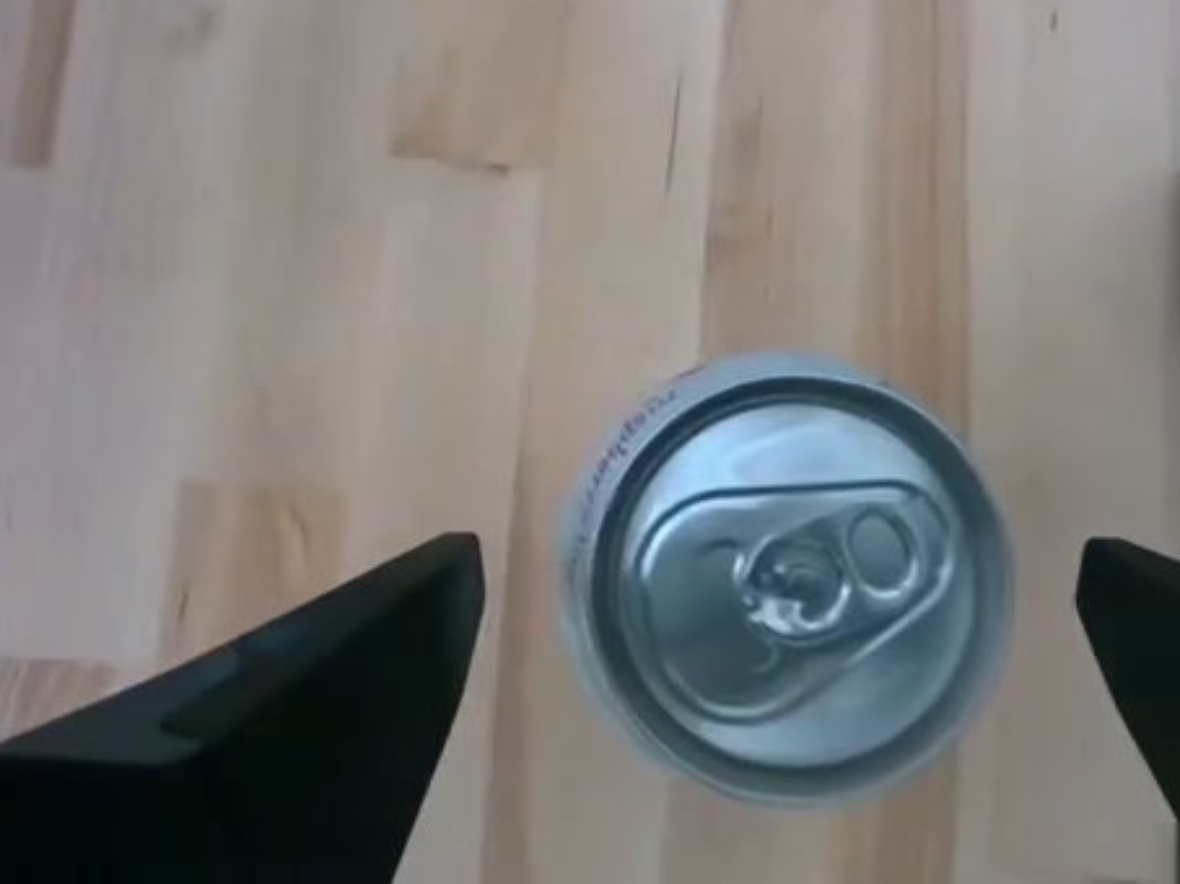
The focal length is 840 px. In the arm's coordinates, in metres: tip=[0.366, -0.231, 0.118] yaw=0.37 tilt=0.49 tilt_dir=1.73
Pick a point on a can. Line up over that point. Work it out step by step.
Can: at (784, 566)
Spot straight below the gripper: (785, 571)
Offset right in the picture ≈ -0.001 m
Offset up in the picture ≈ 0.001 m
Picture right, in the arm's axes = (cos(yaw), sin(yaw)) = (cos(0.37), sin(0.37)) = (0.932, 0.362)
Picture up, in the arm's axes = (-sin(yaw), cos(yaw)) = (-0.362, 0.932)
Move = offset right · picture right + offset up · picture up = -0.001 · (0.932, 0.362) + 0.001 · (-0.362, 0.932) = (-0.001, 0.001) m
Target = tip + move = (0.366, -0.231) + (-0.001, 0.001) = (0.365, -0.230) m
Length of the move = √((-0.001)² + 0.001²) = 0.001 m
Lined up before moving (within 0.02 m)? 0.001 < 0.02, so yes
